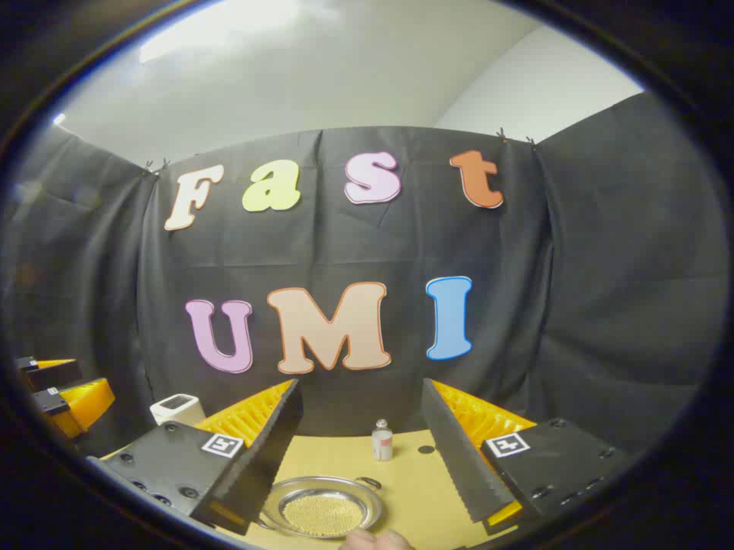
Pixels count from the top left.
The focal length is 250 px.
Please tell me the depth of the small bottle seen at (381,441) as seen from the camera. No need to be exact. 21 inches
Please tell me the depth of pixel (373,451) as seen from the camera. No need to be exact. 22 inches
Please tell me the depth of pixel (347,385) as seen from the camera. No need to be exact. 29 inches
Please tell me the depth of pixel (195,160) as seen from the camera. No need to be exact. 30 inches
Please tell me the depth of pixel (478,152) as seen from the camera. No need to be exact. 33 inches
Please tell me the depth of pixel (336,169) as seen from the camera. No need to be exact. 33 inches
